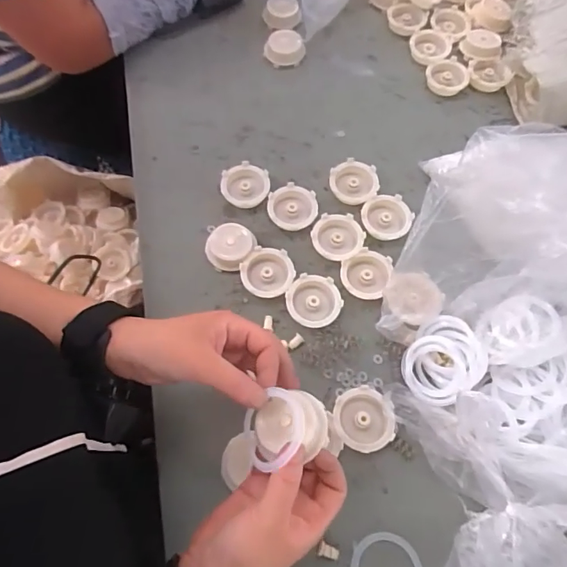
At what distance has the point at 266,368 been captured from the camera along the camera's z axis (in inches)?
13.24

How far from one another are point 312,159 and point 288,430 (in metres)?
0.336

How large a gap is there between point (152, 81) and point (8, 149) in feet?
1.339

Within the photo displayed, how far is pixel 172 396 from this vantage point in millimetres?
405

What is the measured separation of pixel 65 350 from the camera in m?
0.313

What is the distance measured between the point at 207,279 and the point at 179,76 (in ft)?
0.944

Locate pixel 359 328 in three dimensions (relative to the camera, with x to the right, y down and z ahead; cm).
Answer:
(7.6, 4.6, 46.5)

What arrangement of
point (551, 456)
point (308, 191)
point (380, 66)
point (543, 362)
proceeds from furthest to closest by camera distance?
point (380, 66) → point (308, 191) → point (543, 362) → point (551, 456)

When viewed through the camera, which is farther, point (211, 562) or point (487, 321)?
point (487, 321)

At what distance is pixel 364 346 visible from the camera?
17.79 inches

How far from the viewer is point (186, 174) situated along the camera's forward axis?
20.90 inches

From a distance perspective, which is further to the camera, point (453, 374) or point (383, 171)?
point (383, 171)

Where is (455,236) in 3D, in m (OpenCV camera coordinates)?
(0.162, -0.045, 0.434)

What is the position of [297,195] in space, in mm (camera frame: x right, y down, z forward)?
(15, -100, 508)

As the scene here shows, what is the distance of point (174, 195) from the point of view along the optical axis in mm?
521

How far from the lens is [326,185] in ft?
1.730

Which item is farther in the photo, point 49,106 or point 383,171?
point 49,106

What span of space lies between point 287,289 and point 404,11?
455mm

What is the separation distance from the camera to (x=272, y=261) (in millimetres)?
477

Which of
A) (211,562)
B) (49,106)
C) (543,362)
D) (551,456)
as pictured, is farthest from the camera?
(49,106)

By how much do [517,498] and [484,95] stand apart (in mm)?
471

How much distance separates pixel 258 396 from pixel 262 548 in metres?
0.092

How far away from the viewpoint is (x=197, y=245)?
0.499 meters
